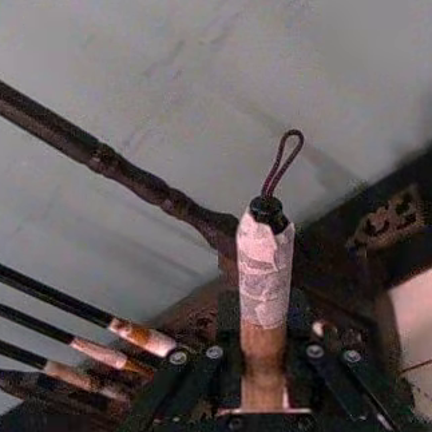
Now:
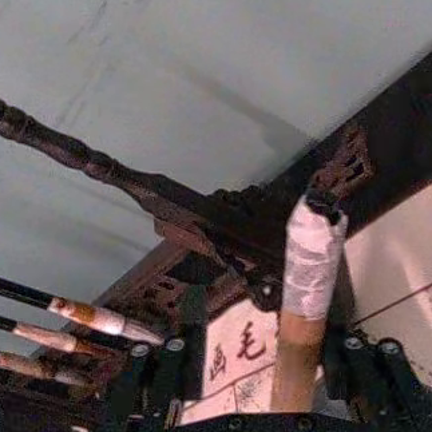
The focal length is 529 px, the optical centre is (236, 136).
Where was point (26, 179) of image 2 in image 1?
[85, 196]
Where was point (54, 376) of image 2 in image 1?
[100, 390]
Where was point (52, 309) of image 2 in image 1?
[111, 329]
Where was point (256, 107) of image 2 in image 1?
[312, 148]
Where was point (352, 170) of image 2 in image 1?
[404, 218]
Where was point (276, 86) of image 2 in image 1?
[334, 129]
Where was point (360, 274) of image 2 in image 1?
[406, 324]
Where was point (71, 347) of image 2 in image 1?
[121, 364]
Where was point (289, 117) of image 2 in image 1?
[344, 159]
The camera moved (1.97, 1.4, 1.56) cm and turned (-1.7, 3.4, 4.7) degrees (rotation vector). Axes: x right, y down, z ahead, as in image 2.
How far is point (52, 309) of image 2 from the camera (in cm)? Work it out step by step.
In image 1: (111, 329)
Lens distortion: small
Corrected for the turn = (111, 329) rotated by (1.7, -3.4, -4.7) degrees = (95, 325)
Shift in x = 95 − 52 = 43 px
Pixels from centre = 95 − 236 = -141 px
Depth = (focal length × move right − pixels from centre × move ahead) ÷ shift = (529 × 1.97 − (-141) × 1.56) ÷ 43 = (1042.13 − (-219.96)) ÷ 43 = 1262.09 ÷ 43 = 29.4 cm
